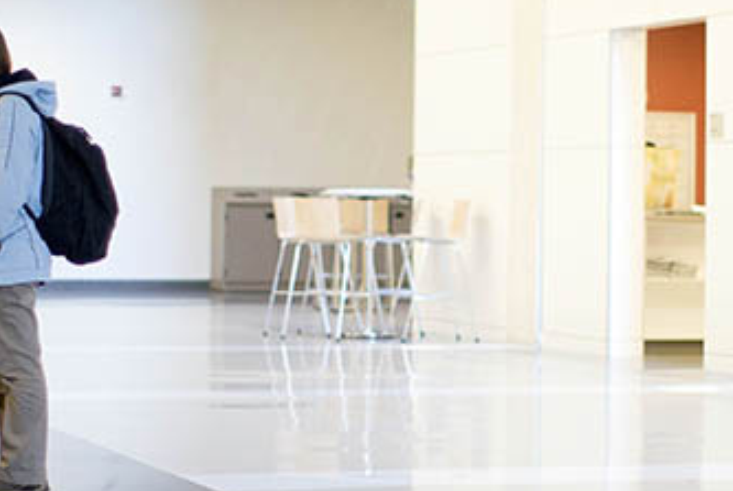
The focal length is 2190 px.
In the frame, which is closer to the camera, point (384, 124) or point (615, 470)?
point (615, 470)

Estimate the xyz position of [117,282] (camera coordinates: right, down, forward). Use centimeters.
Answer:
(-283, 43, 2491)

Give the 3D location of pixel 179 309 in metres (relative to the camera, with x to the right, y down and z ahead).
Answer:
(-1.82, 0.62, 21.30)

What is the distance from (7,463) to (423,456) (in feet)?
7.49

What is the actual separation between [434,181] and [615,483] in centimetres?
963

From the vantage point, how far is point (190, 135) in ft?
82.4

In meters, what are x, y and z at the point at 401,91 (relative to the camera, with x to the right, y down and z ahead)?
(0.41, -1.81, 25.80)

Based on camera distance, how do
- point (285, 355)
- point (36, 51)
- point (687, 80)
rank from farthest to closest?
point (36, 51), point (687, 80), point (285, 355)

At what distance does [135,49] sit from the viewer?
24.9 meters

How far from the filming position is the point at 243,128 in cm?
2529

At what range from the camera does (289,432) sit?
32.6 ft

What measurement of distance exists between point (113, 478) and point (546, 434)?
2591 mm

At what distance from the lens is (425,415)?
10902 millimetres

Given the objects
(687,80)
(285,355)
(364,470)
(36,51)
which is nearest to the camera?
(364,470)

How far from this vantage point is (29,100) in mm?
7175

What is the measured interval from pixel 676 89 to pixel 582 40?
317 centimetres

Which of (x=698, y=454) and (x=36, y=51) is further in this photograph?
(x=36, y=51)

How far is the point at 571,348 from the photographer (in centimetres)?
1589

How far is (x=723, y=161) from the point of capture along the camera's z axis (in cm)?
1400

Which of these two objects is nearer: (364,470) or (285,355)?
(364,470)

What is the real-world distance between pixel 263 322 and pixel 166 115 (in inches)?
250

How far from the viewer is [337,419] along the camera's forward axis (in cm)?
1059

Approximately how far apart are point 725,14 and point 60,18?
1213 cm
